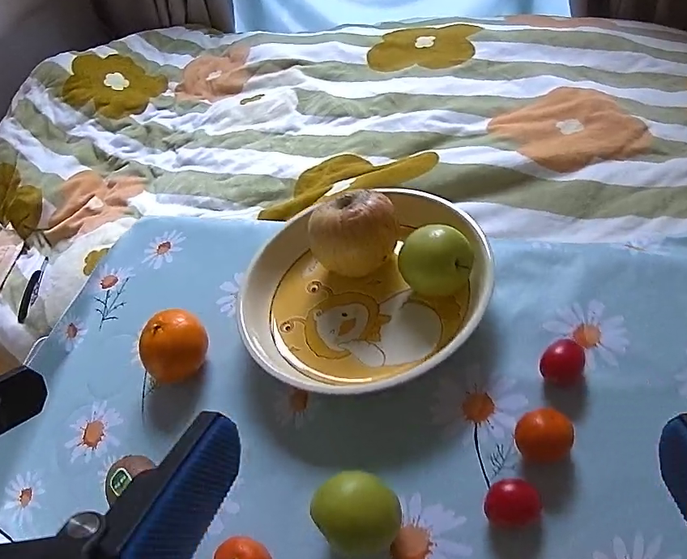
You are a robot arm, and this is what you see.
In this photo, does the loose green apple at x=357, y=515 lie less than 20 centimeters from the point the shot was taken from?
No.
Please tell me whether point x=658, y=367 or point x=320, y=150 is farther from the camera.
point x=320, y=150
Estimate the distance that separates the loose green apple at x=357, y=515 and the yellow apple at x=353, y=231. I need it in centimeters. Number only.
20.1
